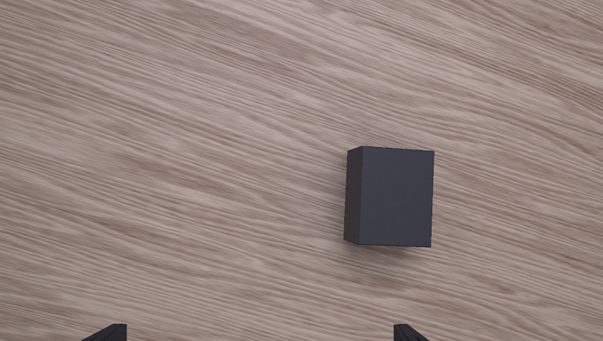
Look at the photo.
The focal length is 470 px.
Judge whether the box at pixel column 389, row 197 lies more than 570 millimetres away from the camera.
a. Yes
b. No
b
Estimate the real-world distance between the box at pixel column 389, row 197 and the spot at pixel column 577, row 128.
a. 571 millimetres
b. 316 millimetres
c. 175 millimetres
c
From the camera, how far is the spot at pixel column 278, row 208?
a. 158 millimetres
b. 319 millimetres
b
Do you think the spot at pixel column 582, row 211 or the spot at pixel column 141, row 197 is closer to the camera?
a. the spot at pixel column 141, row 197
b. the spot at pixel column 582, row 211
a
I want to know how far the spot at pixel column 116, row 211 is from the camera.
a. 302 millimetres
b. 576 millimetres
a
